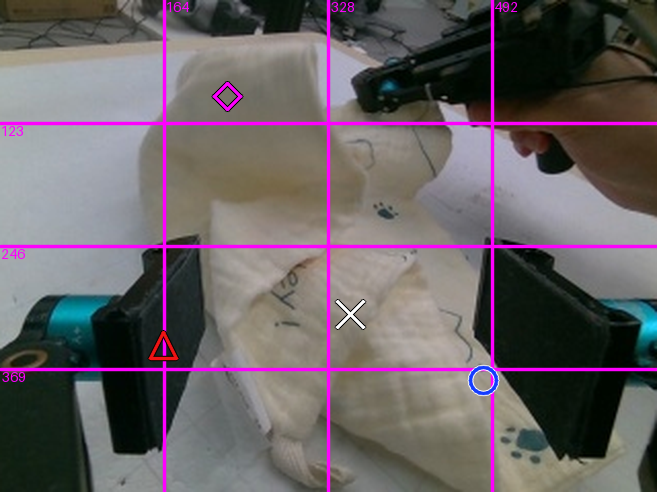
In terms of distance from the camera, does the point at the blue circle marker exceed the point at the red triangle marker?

Yes

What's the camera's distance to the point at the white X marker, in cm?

15.4 centimetres

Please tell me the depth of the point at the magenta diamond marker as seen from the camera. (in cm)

17.0 centimetres

